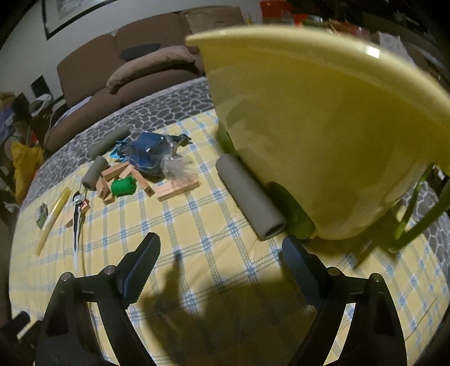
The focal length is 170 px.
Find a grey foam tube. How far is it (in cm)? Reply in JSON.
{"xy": [263, 215], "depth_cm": 14.0}
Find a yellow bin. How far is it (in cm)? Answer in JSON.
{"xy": [332, 120], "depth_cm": 5.3}
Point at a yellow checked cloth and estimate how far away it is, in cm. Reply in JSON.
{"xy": [225, 304], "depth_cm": 11.8}
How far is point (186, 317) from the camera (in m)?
0.113
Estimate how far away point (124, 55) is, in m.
0.709
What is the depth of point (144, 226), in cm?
17.6
